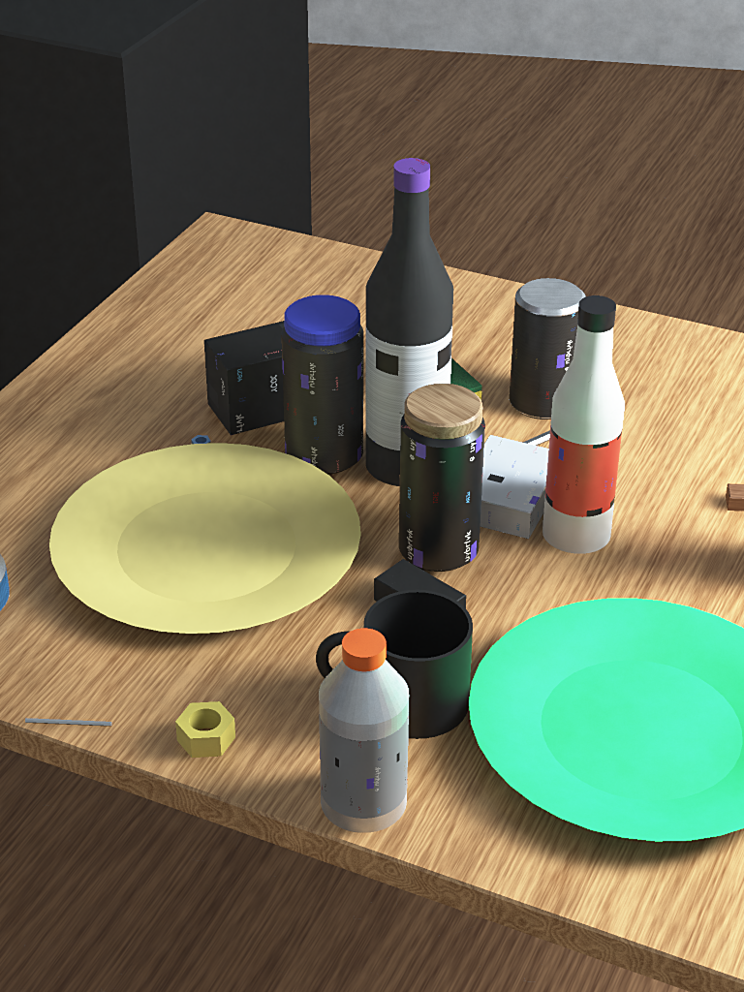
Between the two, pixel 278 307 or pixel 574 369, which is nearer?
pixel 574 369

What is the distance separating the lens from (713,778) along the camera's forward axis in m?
1.31

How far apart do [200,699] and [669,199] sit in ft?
8.92

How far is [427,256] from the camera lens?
149.5 centimetres

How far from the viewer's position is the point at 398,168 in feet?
4.79

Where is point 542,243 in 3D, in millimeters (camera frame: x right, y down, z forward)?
(355, -527, 3695)

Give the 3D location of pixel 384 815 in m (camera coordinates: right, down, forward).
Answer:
(0.009, 0.229, 1.268)

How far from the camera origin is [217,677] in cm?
140.5

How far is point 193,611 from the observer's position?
4.771 feet

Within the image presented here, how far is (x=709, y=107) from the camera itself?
4.25 metres

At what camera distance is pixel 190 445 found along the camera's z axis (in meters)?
1.63

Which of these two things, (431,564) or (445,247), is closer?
(431,564)

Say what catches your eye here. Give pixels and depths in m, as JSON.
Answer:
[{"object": "bottle", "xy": [585, 437], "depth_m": 1.461}, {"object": "nut", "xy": [205, 720], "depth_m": 1.354}]

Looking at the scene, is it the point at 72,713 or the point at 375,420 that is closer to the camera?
the point at 72,713

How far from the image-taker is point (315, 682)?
1.40 m

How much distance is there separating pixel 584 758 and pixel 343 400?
1.372 ft

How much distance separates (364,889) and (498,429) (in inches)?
33.33

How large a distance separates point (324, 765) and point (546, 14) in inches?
137.11
